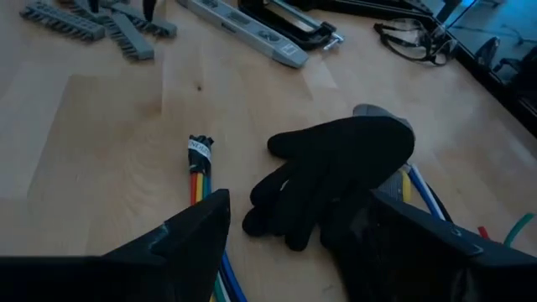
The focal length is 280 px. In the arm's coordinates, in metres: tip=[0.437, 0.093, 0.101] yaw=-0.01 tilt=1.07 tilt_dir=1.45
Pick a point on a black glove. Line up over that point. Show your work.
Black glove: at (344, 171)
Spot straight below the gripper: (255, 278)
Offset right in the picture ~ 0.063 m
Offset up in the picture ~ 0.075 m
Picture right, in the arm's axes = (cos(yaw), sin(yaw)) = (cos(-0.01), sin(-0.01)) = (1.000, -0.010)
Picture up, in the arm's axes = (-sin(yaw), cos(yaw)) = (0.010, 1.000)
Move = offset right * picture right + offset up * picture up = 0.063 * (1.000, -0.010) + 0.075 * (0.010, 1.000) = (0.064, 0.074) m
New position = tip + move = (0.437, 0.093) + (0.064, 0.074) = (0.501, 0.167) m
Length of the move = sqrt(0.064**2 + 0.074**2) = 0.098 m
Already lined up (within 0.02 m)? 0.098 >= 0.02, so no
